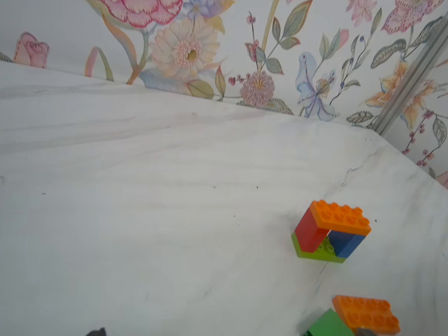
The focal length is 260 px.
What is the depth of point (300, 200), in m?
0.385
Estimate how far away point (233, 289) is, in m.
0.241
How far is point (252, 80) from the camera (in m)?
0.606
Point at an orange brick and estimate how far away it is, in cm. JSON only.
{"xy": [335, 218], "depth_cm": 27.5}
